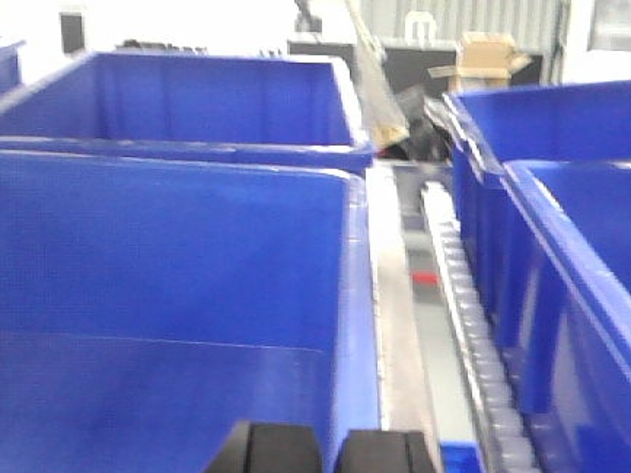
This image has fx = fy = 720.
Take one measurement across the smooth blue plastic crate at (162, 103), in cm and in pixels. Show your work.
Physical size ≈ 36.0 cm
Edges: (10, 94), (361, 116)
Apparent size = sqrt((361 - 10)^2 + (116 - 94)^2) = 352 px
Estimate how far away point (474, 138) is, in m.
0.72
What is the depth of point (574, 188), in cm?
59.2
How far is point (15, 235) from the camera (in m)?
0.58
